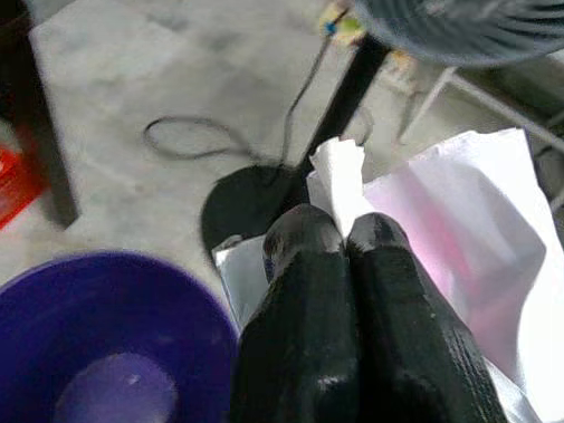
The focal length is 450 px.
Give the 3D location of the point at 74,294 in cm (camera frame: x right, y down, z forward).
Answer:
(-22.9, 9.1, 51.0)

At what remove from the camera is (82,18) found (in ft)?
3.278

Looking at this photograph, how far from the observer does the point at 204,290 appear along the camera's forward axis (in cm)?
48.3

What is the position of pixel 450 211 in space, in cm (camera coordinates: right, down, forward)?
(4.3, 0.0, 11.4)

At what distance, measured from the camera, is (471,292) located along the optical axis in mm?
115

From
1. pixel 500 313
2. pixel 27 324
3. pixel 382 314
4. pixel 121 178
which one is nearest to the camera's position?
pixel 382 314

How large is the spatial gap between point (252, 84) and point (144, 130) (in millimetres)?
273

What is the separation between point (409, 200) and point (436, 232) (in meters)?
0.011

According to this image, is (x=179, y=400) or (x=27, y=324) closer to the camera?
(x=27, y=324)

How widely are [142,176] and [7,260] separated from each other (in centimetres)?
26.1

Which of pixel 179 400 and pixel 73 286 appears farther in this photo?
pixel 179 400

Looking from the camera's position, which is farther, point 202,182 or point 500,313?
point 202,182

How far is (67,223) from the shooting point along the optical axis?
79.5 cm

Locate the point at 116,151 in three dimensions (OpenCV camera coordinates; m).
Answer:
(-0.318, -0.116, 0.885)

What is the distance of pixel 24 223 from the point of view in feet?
2.592

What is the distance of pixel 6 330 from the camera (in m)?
0.463

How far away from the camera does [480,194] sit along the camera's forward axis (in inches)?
4.30

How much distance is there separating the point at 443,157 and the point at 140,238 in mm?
773

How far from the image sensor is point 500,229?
0.352ft

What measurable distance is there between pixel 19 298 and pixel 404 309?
1.588 ft

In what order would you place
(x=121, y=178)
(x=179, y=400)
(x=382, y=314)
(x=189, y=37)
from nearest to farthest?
(x=382, y=314)
(x=179, y=400)
(x=121, y=178)
(x=189, y=37)

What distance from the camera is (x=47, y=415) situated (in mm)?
630

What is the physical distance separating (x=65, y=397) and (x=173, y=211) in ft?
1.145
